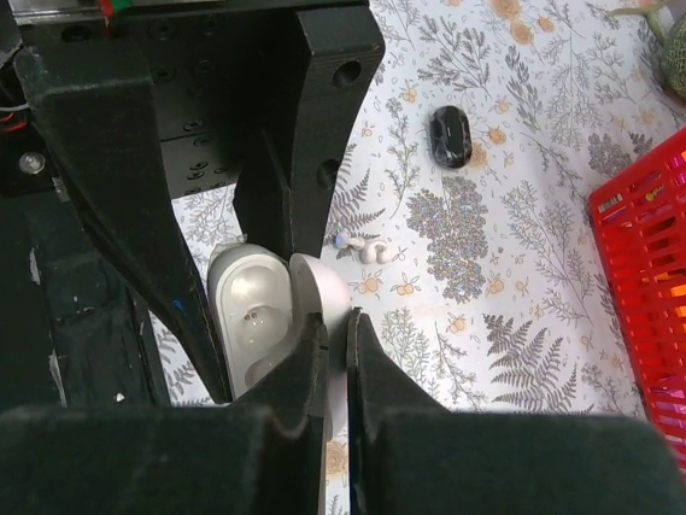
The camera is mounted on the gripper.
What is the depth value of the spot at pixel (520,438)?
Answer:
It's roughly 3.2 centimetres from the lens.
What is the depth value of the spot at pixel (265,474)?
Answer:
It's roughly 3.9 centimetres from the lens.
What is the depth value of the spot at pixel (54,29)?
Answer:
It's roughly 9.3 centimetres from the lens.
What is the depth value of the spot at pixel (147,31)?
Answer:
It's roughly 9.7 centimetres from the lens.
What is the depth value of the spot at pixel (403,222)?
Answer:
It's roughly 46.9 centimetres from the lens.
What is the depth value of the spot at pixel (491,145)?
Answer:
It's roughly 51.0 centimetres from the lens.
